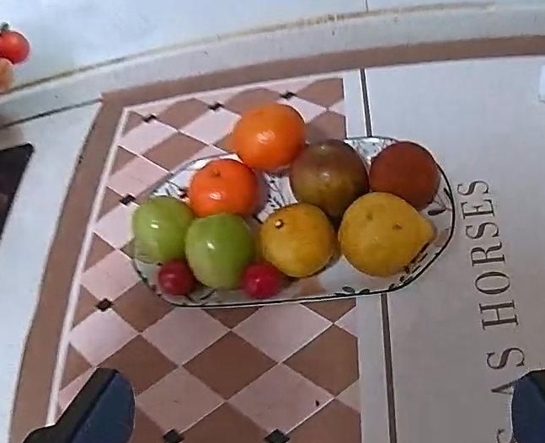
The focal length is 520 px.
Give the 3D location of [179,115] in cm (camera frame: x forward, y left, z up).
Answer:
(58.5, 10.8, 12.1)

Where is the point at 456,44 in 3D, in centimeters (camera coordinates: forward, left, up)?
(55.1, -21.0, 20.7)

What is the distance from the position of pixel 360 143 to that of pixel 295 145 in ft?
0.219

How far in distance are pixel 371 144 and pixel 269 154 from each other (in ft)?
0.315

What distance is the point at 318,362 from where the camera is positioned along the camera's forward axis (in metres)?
0.382

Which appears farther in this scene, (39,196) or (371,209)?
(39,196)

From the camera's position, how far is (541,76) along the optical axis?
0.483m

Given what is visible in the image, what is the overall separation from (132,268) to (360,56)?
342 mm

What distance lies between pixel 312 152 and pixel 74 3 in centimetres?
35.5

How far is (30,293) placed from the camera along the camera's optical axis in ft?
1.605

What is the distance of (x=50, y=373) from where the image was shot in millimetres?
430

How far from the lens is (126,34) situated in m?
0.580

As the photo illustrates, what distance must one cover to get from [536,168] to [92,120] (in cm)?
51.5

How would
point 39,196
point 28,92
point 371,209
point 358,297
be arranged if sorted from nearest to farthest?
point 371,209 → point 358,297 → point 39,196 → point 28,92

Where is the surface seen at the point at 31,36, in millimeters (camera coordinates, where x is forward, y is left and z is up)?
(576, 307, 231)

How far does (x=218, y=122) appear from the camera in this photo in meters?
0.562

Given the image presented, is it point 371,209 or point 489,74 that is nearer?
point 371,209

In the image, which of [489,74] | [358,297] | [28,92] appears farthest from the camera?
[28,92]

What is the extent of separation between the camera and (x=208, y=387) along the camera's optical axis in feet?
1.280

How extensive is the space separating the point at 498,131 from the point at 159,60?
39.5 centimetres

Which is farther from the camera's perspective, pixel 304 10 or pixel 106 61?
pixel 106 61

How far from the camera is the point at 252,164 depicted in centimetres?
44.4

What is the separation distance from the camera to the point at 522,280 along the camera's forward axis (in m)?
0.376
